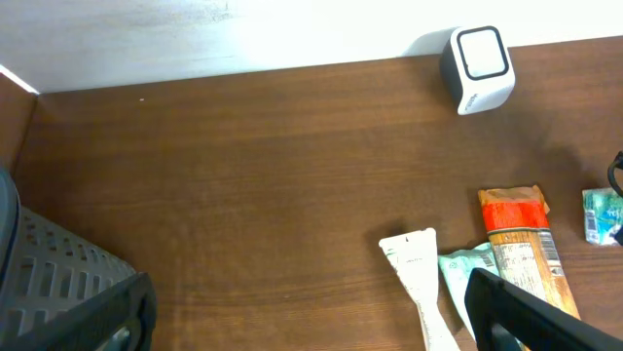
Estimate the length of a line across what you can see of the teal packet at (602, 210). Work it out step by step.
Real size: about 7.8 cm
Edges: (602, 188), (602, 245)
Size in pixels = 245 - 188 = 57 px
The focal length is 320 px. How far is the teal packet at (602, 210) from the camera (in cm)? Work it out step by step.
Depth = focal length * real size / size in pixels = 320 * 7.8 / 57 = 43.8 cm
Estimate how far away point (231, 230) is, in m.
0.49
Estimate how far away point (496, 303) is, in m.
0.08
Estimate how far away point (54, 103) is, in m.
0.61
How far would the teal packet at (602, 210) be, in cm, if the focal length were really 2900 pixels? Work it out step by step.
Depth = focal length * real size / size in pixels = 2900 * 7.8 / 57 = 396.8 cm
